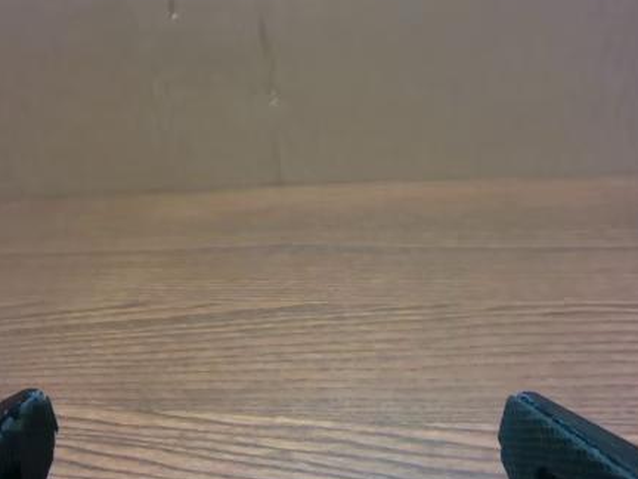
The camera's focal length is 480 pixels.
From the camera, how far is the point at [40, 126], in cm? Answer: Roughly 61.0 centimetres.
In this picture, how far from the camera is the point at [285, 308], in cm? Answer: 40.8 centimetres.
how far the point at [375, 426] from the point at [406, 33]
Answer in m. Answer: Roughly 0.416 metres in a straight line.
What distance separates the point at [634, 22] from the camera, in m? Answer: I'd say 0.517 metres.
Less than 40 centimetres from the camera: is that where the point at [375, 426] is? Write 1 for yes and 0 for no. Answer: 1
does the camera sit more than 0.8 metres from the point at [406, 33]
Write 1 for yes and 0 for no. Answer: 0
